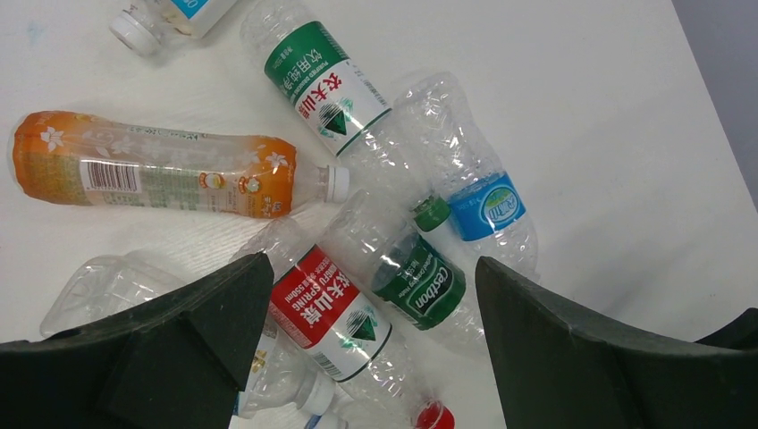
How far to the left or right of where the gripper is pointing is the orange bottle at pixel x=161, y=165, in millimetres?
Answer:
Left 148 mm.
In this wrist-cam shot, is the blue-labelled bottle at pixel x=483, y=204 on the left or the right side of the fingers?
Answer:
Right.
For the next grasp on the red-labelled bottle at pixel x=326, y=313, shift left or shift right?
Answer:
Left.
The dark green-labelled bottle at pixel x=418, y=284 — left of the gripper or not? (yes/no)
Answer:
No.
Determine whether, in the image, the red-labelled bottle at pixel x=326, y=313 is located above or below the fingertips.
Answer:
Below.
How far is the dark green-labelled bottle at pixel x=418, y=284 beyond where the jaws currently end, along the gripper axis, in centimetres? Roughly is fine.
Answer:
7 cm.
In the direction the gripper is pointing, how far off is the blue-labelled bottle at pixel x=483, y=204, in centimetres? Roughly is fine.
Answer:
13 cm.
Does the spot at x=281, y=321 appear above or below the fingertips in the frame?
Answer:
Below.
